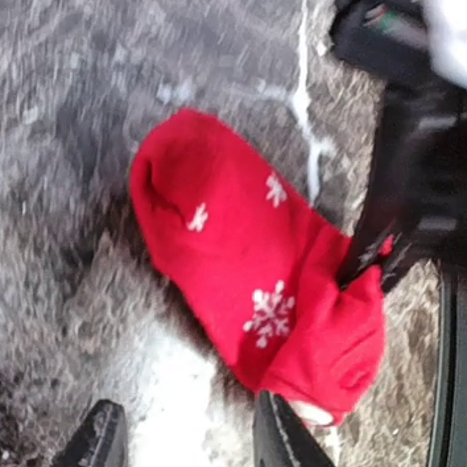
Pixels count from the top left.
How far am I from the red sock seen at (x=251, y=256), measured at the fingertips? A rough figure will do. around 7 cm
